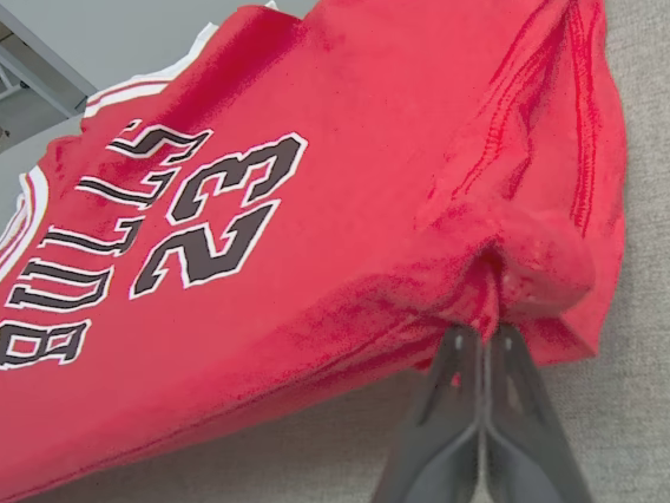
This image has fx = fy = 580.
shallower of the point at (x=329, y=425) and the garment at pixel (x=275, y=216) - the point at (x=329, y=425)
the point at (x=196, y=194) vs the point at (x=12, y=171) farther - the point at (x=12, y=171)
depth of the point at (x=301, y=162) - 273 mm
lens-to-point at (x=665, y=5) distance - 212 mm
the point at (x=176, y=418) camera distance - 174 mm
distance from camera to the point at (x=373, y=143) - 250 mm
